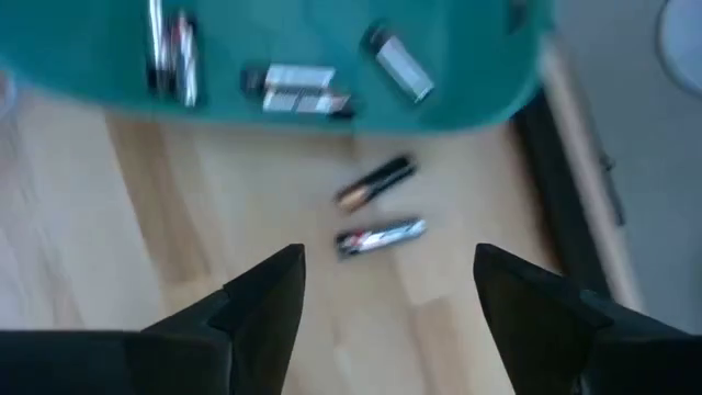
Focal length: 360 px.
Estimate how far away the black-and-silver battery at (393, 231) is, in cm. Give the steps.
Physical size ≈ 5.1 cm
Endpoints: (336, 246), (425, 224)
Apparent size = √((425 − 336)² + (246 − 224)²) = 92 px
Distance from the camera = focal length × physical size ÷ apparent size = 360 × 5.1 ÷ 92 = 20.0 cm
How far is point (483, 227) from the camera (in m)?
0.214
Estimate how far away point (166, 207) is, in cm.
19.8
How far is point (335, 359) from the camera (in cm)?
20.4
